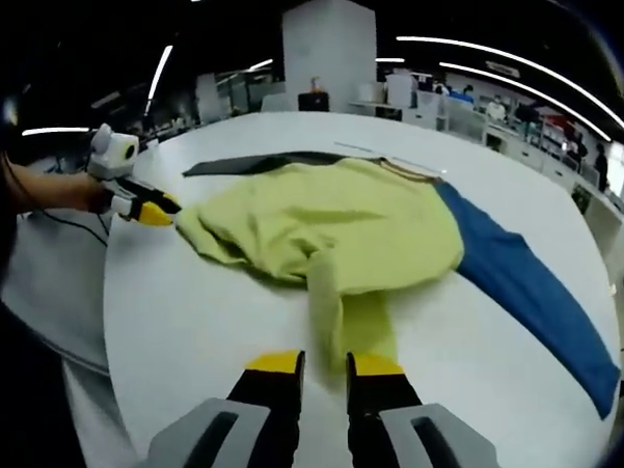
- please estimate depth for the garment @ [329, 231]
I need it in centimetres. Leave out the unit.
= 22.3
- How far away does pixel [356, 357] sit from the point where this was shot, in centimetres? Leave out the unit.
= 8.8
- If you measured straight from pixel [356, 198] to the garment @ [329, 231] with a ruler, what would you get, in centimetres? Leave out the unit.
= 7.1
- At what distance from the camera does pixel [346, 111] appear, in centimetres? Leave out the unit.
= 263.1
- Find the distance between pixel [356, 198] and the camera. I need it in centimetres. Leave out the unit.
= 26.7
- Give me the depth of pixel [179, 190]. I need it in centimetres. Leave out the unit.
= 39.1
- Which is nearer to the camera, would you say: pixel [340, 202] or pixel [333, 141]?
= pixel [340, 202]
